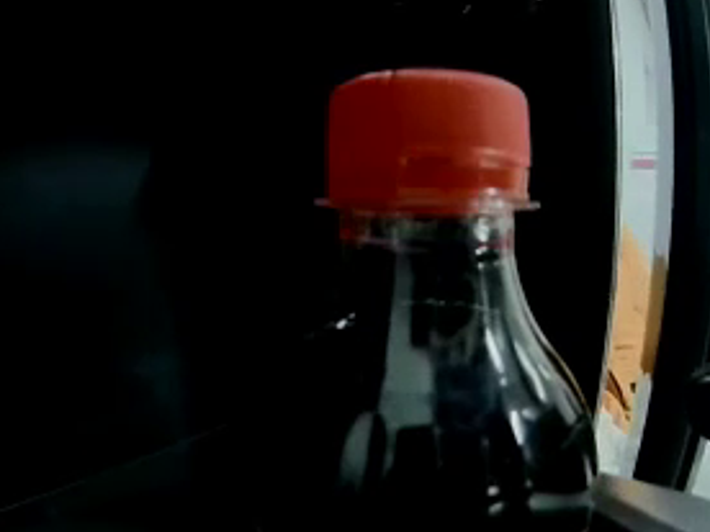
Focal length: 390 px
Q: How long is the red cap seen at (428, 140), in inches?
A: Approximately 1.8 inches.
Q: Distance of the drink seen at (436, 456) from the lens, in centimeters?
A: Approximately 7.9 centimeters.
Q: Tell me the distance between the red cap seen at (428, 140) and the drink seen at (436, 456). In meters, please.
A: Approximately 0.067 meters.
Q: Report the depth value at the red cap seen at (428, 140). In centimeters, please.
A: Approximately 7.8 centimeters.
